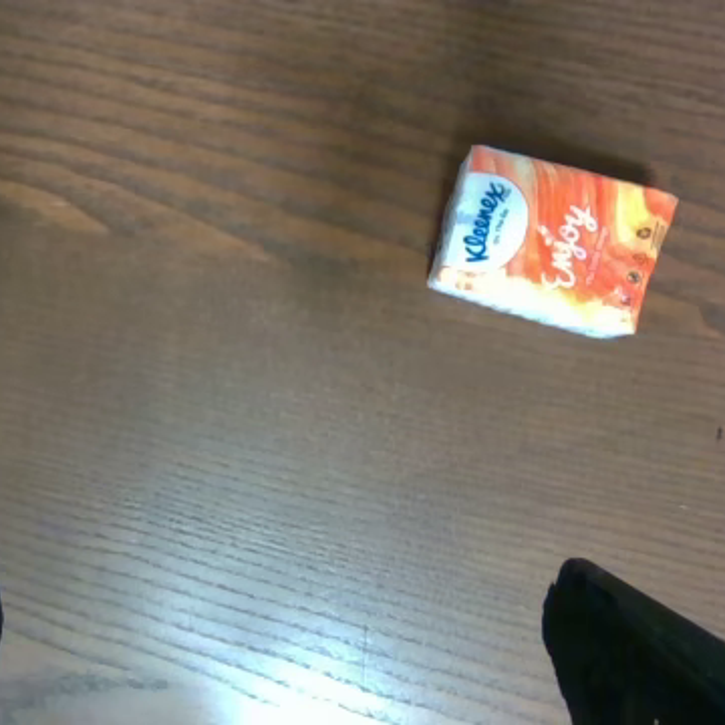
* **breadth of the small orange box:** 0.073 metres
